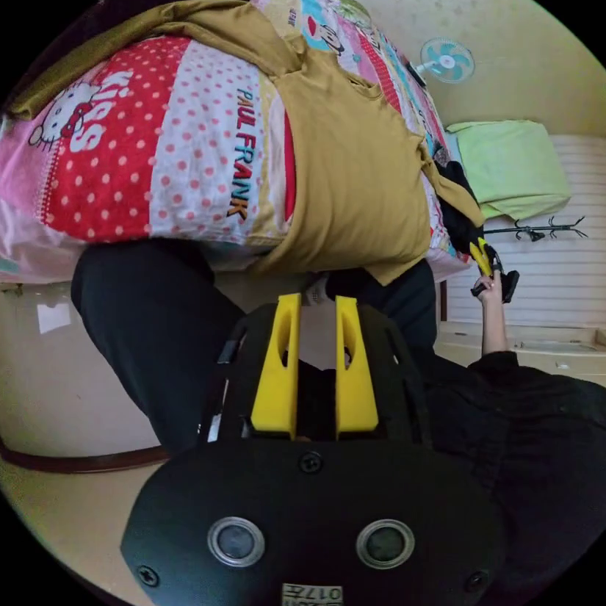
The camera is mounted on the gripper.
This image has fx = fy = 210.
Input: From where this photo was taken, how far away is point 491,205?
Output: about 1258 millimeters
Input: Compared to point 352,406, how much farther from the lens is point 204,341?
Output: about 114 millimeters
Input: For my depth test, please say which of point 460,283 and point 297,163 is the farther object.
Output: point 460,283
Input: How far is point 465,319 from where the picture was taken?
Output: about 2026 millimeters
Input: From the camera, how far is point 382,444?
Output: about 48 millimeters
